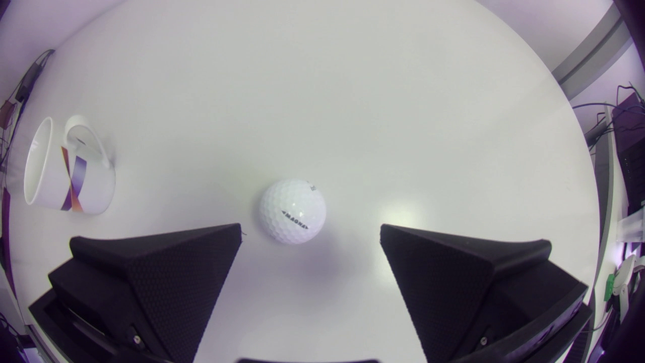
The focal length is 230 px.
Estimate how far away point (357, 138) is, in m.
0.186
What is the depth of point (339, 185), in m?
0.177
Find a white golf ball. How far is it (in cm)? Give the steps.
Pixel: (292, 203)
Edge pixels: (260, 211), (325, 211)
Apparent size = 325 - 260 = 65 px
Real size ≈ 4.1 cm
Depth = focal length · real size / apparent size = 230 · 4.1 / 65 = 14.5 cm
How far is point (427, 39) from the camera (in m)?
0.221
